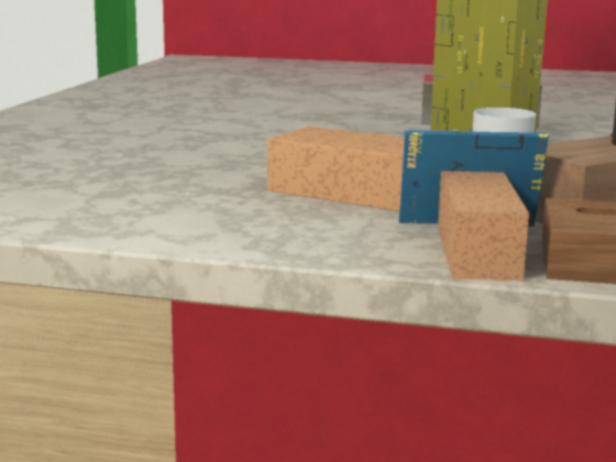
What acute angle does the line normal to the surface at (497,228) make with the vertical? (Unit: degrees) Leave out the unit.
90
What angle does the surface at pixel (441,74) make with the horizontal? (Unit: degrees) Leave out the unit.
90
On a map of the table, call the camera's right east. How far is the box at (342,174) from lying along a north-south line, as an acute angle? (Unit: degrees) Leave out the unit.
61
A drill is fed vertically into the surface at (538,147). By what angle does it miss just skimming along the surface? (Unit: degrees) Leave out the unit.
18
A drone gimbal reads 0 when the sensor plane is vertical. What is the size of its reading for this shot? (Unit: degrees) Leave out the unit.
17
